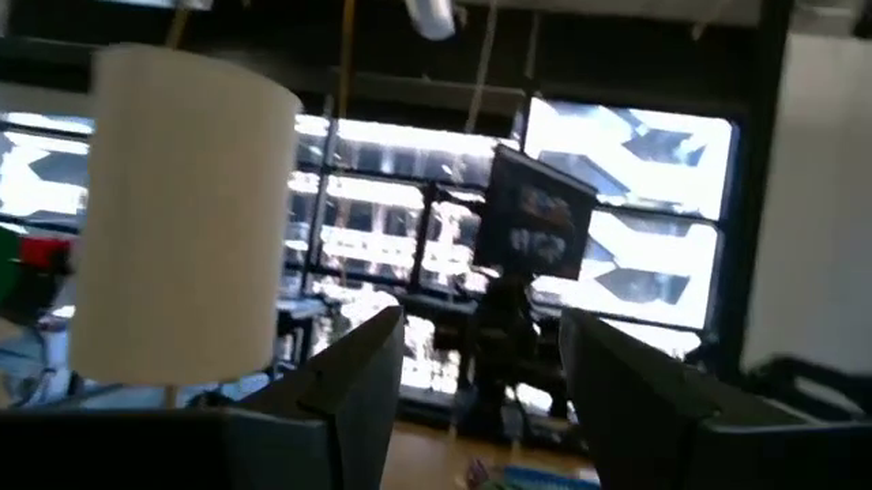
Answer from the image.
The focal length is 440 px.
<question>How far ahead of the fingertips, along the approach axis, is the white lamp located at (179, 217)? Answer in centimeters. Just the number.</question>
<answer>21.9</answer>
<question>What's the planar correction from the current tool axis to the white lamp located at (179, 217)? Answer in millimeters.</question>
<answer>left 206; down 34</answer>
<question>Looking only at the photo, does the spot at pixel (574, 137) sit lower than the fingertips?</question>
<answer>no</answer>
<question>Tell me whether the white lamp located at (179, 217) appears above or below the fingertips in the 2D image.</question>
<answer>above</answer>
